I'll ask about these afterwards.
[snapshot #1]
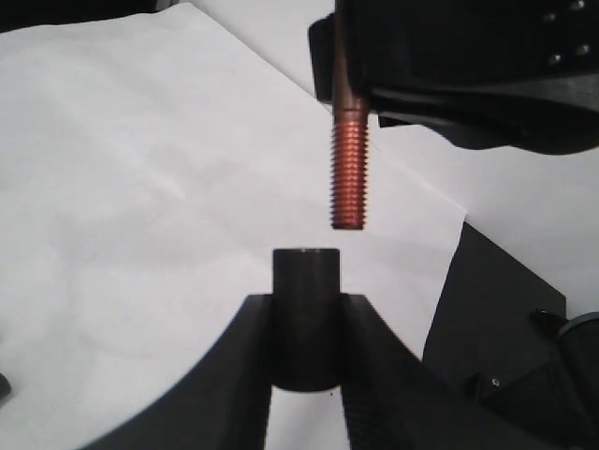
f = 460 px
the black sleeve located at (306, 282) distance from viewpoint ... 4.3 inches
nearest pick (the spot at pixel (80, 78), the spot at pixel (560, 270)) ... The spot at pixel (80, 78)
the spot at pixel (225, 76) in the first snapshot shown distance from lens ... 25.8 inches
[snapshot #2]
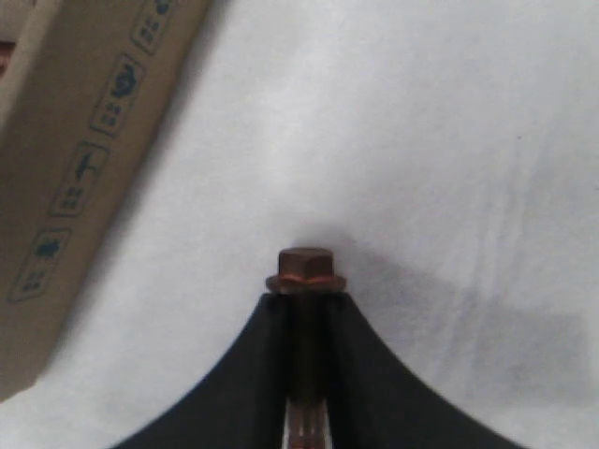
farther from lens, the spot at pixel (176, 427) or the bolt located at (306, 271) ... The bolt located at (306, 271)
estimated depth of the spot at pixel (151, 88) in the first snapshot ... 22.2 inches
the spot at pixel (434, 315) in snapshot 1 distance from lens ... 20.5 inches
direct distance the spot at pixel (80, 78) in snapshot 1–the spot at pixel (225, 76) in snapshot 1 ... 7.8 inches
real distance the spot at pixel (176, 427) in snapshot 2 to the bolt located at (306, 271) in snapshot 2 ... 2.0 inches
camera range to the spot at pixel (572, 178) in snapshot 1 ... 23.3 inches
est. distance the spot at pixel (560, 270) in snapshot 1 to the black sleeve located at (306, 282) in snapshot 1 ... 25.9 inches
